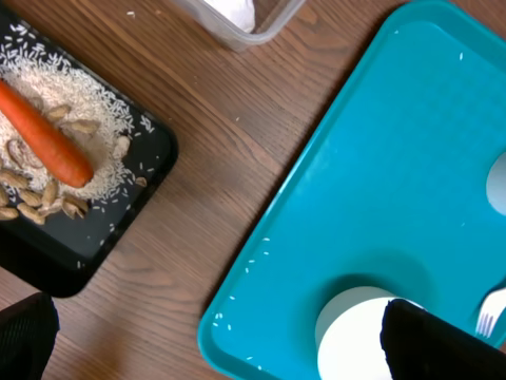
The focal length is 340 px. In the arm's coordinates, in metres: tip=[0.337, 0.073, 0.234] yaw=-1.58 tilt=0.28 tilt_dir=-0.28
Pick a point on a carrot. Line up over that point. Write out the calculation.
Carrot: at (58, 153)
Where the gripper would land: (200, 180)
Offset right in the picture ≈ -0.119 m
Offset up in the picture ≈ 0.028 m
Picture right, in the arm's axes = (cos(yaw), sin(yaw)) = (cos(-1.58), sin(-1.58)) = (-0.009, -1.000)
Picture up, in the arm's axes = (-sin(yaw), cos(yaw)) = (1.000, -0.009)
Move = offset right × picture right + offset up × picture up = -0.119 × (-0.009, -1.000) + 0.028 × (1.000, -0.009) = (0.029, 0.119) m
Goal = tip + move = (0.337, 0.073) + (0.029, 0.119) = (0.366, 0.192) m
Length of the move = √(0.029² + 0.119²) = 0.122 m
Lined up before moving (within 0.02 m)? 0.122 ≥ 0.02, so no
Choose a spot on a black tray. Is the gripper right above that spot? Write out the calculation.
Black tray: at (54, 253)
Where the gripper would land: (200, 180)
Offset right in the picture ≈ -0.143 m
Offset up in the picture ≈ -0.073 m
Picture right, in the arm's axes = (cos(yaw), sin(yaw)) = (cos(-1.58), sin(-1.58)) = (-0.009, -1.000)
Picture up, in the arm's axes = (-sin(yaw), cos(yaw)) = (1.000, -0.009)
Move = offset right × picture right + offset up × picture up = -0.143 × (-0.009, -1.000) + (-0.073) × (1.000, -0.009) = (-0.072, 0.144) m
Goal = tip + move = (0.337, 0.073) + (-0.072, 0.144) = (0.265, 0.217) m
Length of the move = √((-0.072)² + 0.144²) = 0.161 m
Lined up (within 0.02 m)? 0.161 ≥ 0.02, so no
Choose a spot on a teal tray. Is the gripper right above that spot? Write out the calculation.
Teal tray: at (380, 220)
Where the gripper would land: (200, 180)
Offset right in the picture ≈ 0.181 m
Offset up in the picture ≈ -0.039 m
Picture right, in the arm's axes = (cos(yaw), sin(yaw)) = (cos(-1.58), sin(-1.58)) = (-0.009, -1.000)
Picture up, in the arm's axes = (-sin(yaw), cos(yaw)) = (1.000, -0.009)
Move = offset right × picture right + offset up × picture up = 0.181 × (-0.009, -1.000) + (-0.039) × (1.000, -0.009) = (-0.041, -0.181) m
Goal = tip + move = (0.337, 0.073) + (-0.041, -0.181) = (0.296, -0.108) m
Length of the move = √((-0.041)² + (-0.181)²) = 0.186 m
Lined up (within 0.02 m)? 0.186 ≥ 0.02, so no
